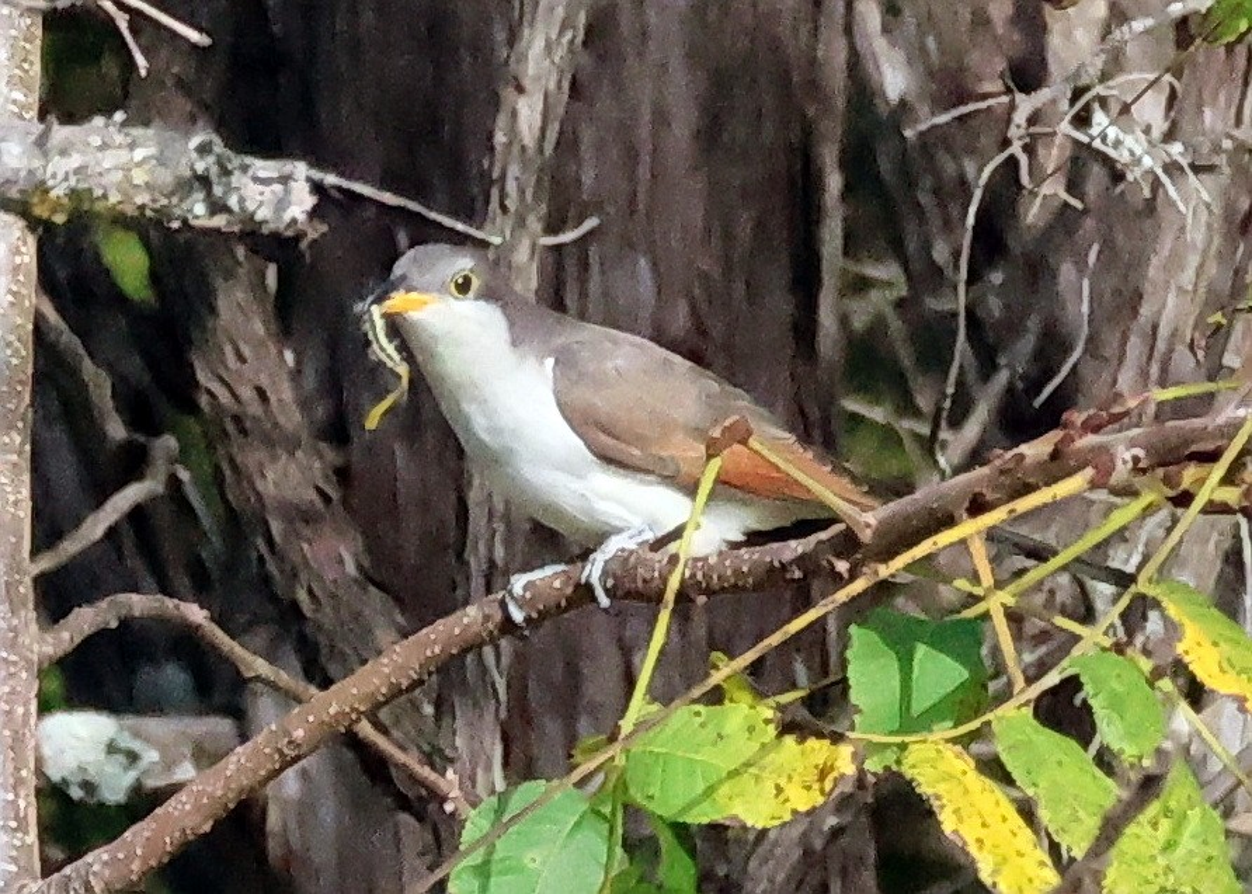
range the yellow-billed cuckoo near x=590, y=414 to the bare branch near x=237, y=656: 19 cm
